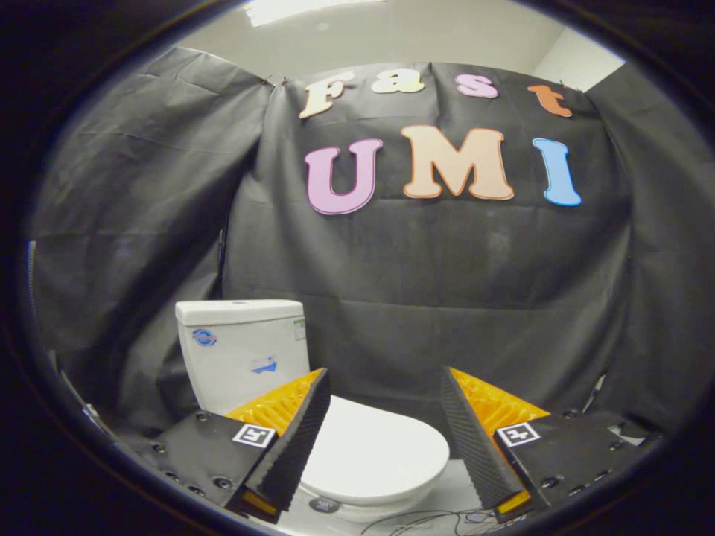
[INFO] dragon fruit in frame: 0
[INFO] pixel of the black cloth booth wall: (430, 298)
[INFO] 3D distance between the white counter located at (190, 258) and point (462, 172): Not in view
